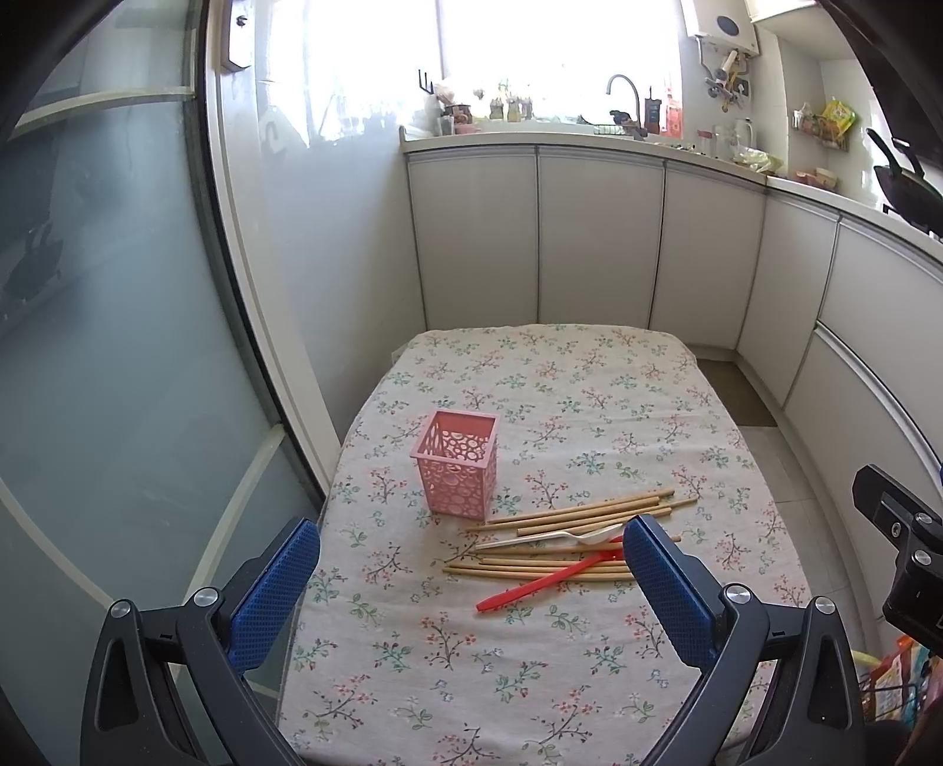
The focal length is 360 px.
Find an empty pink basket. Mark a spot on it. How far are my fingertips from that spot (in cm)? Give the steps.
Where the fingertips would meet: pixel (472, 508), depth ≈ 13.1 cm
Empty pink basket: pixel (457, 466), depth ≈ 35.1 cm
Ahead = object depth − fingertip depth = 35.1 − 13.1 = 22.0 cm
Right of the fingertips ≈ -1.5 cm
Down from the fingertips ≈ 1.6 cm
Distance = √(ahead² + right² + down²) = √(22.0² + (-1.5)² + 1.6²) = 22.1 cm
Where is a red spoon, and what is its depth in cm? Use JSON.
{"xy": [545, 582], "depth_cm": 33.3}
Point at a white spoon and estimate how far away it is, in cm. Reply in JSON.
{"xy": [586, 538], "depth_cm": 36.0}
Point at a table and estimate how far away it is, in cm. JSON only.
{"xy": [472, 678], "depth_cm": 26.7}
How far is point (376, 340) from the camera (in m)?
0.90
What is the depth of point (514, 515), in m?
0.41
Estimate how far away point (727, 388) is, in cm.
109.0
